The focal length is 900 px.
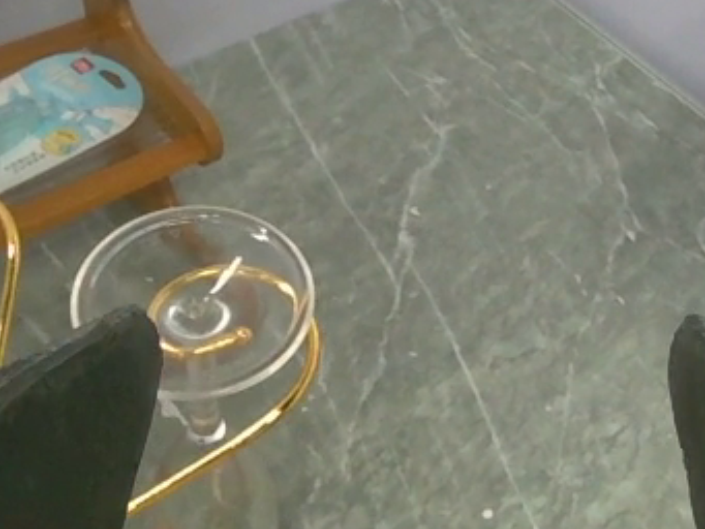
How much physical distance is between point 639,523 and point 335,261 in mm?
299

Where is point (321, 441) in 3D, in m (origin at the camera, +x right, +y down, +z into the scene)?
(-0.019, 0.121, 0.624)

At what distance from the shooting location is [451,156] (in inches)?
31.56

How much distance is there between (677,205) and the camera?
80.1 cm

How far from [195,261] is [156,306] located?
0.020m

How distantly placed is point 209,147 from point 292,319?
12.14 inches

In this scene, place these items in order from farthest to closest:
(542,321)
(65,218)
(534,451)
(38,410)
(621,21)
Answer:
1. (621,21)
2. (542,321)
3. (534,451)
4. (65,218)
5. (38,410)

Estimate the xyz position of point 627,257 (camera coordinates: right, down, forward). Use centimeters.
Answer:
(24.0, -0.6, 75.6)

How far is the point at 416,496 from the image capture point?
0.606 metres

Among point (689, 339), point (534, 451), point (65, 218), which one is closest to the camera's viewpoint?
point (689, 339)

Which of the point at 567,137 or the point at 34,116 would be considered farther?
the point at 567,137

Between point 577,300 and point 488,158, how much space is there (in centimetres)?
16.5

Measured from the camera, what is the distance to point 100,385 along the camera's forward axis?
12.9cm

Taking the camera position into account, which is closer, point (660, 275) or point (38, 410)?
point (38, 410)

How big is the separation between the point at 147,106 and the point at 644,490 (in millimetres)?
429

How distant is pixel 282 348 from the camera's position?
26.3 centimetres

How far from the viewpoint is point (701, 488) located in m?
0.126

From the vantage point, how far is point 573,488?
0.620 meters

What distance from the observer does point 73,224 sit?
2.323 feet

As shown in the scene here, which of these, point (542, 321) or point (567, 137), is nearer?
point (542, 321)

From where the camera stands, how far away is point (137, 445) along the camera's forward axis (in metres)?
0.145

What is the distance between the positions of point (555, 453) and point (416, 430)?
0.101 metres

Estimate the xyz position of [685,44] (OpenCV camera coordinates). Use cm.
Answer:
(36.1, -23.8, 92.4)
